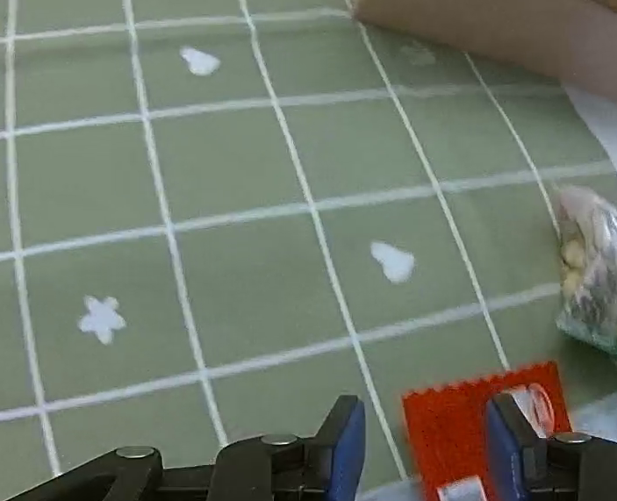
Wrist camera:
In camera coordinates, the spot at pixel x=492, y=17 has a depth of 27.7 centimetres.
In this image, the depth of the spot at pixel x=260, y=411 is roughly 19.6 centimetres.
Of the spot at pixel x=616, y=39 and the spot at pixel x=29, y=291, the more distant from the viewpoint is the spot at pixel x=616, y=39.
Seen from the camera, the spot at pixel x=470, y=406 lies at a depth of 20.5 centimetres.
The estimated depth of the spot at pixel x=289, y=297 from the camera is 21.5 centimetres.
